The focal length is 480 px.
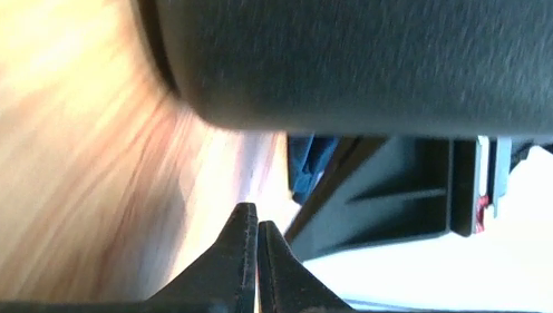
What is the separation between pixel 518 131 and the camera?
0.381ft

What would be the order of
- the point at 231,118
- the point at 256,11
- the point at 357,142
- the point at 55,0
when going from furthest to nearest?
1. the point at 357,142
2. the point at 231,118
3. the point at 256,11
4. the point at 55,0

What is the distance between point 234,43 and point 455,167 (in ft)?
0.521

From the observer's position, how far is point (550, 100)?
4.14 inches

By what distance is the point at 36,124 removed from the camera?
7.1 centimetres

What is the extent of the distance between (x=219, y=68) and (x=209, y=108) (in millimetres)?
14

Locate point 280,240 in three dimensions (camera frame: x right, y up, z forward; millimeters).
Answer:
(1, -21, 121)

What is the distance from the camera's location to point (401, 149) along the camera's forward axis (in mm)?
222

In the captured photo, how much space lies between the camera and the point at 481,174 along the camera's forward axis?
0.223 meters

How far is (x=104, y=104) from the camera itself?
0.302ft

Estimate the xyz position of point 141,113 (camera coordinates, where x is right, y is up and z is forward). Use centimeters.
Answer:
(-3.1, 1.0, 11.0)

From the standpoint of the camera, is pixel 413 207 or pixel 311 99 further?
pixel 413 207

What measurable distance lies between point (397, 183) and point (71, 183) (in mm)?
172

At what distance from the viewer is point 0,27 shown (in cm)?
6.2

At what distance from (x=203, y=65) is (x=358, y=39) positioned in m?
0.034

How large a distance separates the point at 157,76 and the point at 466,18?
0.234ft

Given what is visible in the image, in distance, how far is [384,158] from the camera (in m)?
0.220

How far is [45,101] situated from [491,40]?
0.084m

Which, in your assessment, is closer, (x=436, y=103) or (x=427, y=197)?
(x=436, y=103)

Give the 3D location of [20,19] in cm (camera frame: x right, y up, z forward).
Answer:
(-3.6, 1.9, 6.5)

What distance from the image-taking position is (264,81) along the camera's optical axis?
0.353 feet

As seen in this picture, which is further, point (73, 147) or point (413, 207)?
point (413, 207)

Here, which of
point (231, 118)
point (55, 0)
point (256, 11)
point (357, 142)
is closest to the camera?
point (55, 0)
